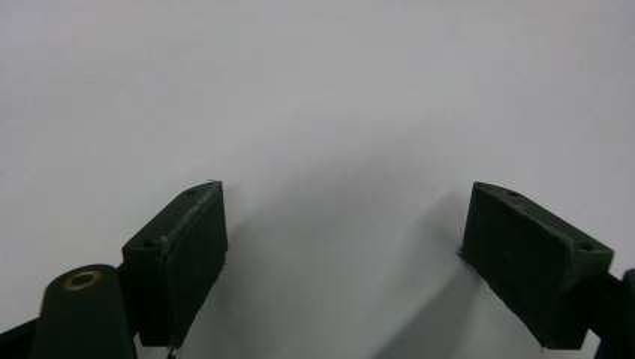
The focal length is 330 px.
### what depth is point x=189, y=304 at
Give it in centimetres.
7.0 centimeters

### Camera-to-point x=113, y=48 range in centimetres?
15.2 centimeters

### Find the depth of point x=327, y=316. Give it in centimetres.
9.9 centimeters

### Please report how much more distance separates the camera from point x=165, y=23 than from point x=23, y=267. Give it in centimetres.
5.5 centimeters

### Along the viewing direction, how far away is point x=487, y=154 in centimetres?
12.3 centimeters

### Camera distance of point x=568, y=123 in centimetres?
12.9 centimeters

